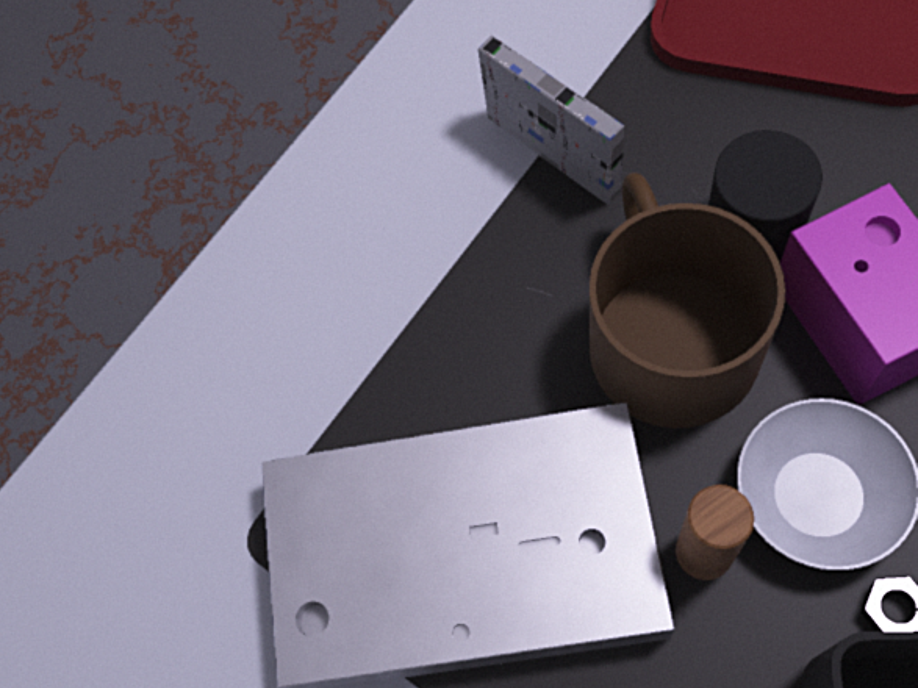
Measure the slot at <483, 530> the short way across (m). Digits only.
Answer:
0.006
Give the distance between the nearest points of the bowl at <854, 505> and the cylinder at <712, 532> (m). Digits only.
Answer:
0.008
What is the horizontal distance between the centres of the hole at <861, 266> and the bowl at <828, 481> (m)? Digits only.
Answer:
0.100
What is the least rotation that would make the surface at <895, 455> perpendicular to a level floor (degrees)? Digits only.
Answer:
33
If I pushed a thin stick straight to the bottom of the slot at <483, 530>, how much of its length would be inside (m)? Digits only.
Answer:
0.003
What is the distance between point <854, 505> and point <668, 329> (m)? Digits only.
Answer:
0.129
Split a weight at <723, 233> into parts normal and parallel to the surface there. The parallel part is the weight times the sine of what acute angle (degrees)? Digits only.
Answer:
90
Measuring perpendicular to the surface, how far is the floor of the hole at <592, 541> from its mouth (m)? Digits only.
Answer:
0.011
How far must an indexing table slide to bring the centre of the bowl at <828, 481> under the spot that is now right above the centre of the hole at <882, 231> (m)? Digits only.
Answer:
0.121
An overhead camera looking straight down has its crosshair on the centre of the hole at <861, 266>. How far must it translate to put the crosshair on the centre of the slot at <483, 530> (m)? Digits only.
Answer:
0.221
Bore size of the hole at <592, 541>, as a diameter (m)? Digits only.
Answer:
0.013
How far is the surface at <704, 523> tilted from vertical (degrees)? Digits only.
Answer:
90
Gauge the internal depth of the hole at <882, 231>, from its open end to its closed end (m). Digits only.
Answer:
0.008
